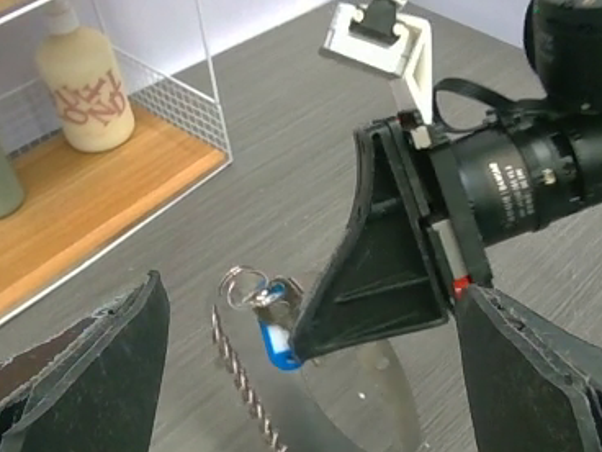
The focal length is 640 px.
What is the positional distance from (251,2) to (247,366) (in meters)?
0.682

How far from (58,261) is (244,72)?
361 mm

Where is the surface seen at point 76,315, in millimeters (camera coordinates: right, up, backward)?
(-196, -78, -569)

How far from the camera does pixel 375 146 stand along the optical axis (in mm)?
289

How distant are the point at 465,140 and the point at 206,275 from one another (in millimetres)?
341

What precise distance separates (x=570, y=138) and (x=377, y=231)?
0.098m

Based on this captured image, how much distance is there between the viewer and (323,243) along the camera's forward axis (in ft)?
1.997

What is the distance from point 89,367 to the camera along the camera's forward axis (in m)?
0.101

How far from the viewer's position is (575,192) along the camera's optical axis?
0.963ft

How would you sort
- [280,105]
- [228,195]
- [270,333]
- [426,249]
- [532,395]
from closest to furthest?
1. [532,395]
2. [426,249]
3. [270,333]
4. [228,195]
5. [280,105]

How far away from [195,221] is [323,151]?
0.164 metres

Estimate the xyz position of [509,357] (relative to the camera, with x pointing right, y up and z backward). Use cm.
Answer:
(3.6, -2.3, -11.0)

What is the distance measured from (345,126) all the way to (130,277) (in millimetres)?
299

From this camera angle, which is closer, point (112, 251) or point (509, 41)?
point (112, 251)

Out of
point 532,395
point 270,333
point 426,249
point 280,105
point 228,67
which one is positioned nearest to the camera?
point 532,395

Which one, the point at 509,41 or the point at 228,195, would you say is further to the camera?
the point at 509,41

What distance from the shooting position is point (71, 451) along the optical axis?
9.3cm

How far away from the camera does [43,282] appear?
0.589 metres

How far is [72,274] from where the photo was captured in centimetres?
60.4

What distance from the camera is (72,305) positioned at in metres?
0.579

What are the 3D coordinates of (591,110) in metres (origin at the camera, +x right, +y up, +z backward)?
(0.126, 0.050, -0.272)

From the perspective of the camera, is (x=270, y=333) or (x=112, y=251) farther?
(x=112, y=251)

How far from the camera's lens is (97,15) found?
750 millimetres
